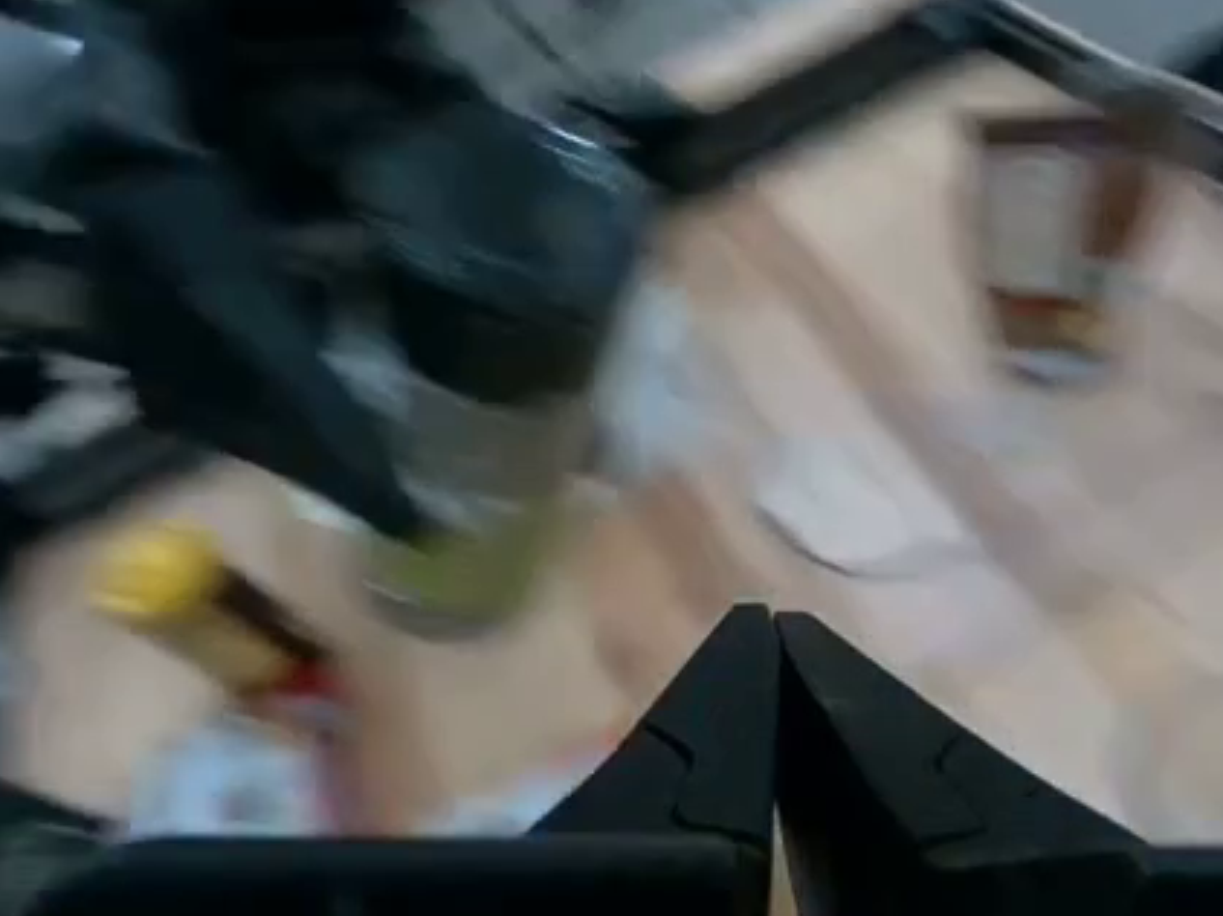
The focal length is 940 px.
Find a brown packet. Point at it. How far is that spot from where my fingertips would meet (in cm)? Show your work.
Where the fingertips would meet: pixel (777, 648), depth ≈ 10.9 cm
Brown packet: pixel (1065, 169), depth ≈ 38.8 cm
Forward = object depth - fingertip depth = 38.8 - 10.9 = 27.9 cm
Right of the fingertips ≈ 14.6 cm
Down from the fingertips ≈ -15.0 cm
Total distance = sqrt(forward^2 + right^2 + down^2) = sqrt(27.9^2 + 14.6^2 + (-15.0)^2) = 34.9 cm
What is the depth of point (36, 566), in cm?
59.8
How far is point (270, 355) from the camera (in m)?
0.165
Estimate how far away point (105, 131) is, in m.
0.167
